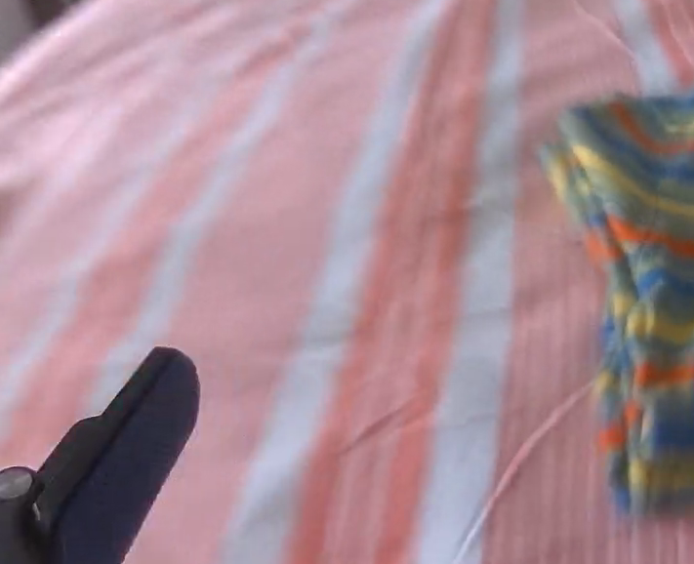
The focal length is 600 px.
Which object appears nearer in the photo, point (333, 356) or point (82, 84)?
point (333, 356)

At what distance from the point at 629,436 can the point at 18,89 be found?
2.696ft

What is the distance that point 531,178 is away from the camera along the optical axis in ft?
1.118

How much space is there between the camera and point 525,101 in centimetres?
39.2

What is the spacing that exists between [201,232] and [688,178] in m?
0.299

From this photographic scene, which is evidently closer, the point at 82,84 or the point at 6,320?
the point at 6,320

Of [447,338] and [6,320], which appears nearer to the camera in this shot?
[447,338]

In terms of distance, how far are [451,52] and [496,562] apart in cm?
39.4

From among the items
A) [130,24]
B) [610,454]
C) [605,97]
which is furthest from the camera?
[130,24]

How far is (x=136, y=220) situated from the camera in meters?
0.420

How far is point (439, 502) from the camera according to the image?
0.229m

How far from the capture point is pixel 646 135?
0.320 meters

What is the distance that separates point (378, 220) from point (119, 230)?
0.641 ft

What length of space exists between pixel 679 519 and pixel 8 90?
0.874 meters

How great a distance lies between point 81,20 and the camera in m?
0.864

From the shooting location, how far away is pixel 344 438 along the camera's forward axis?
0.861 feet

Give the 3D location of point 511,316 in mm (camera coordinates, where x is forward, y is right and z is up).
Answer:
(280, 78, -17)

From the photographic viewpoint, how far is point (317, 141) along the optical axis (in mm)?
420

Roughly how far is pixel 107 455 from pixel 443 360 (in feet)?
0.674

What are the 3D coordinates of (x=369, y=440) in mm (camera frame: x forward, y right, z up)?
(258, 8, -69)

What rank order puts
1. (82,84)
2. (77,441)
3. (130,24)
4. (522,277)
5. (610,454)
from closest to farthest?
1. (77,441)
2. (610,454)
3. (522,277)
4. (82,84)
5. (130,24)

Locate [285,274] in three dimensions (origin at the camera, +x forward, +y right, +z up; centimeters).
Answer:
(34.2, -3.5, 0.4)

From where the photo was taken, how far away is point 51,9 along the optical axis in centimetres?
200.8
